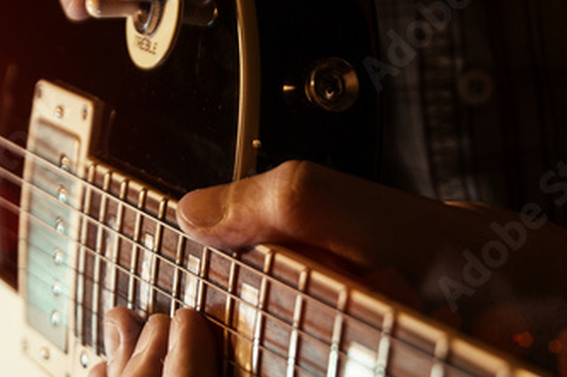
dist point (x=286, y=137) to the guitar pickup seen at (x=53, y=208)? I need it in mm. 94 mm
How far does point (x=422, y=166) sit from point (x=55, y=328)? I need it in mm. 130 mm
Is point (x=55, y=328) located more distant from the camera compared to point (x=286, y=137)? Yes
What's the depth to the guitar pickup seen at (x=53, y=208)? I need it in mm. 385 mm
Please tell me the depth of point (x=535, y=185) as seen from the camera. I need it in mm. 364 mm
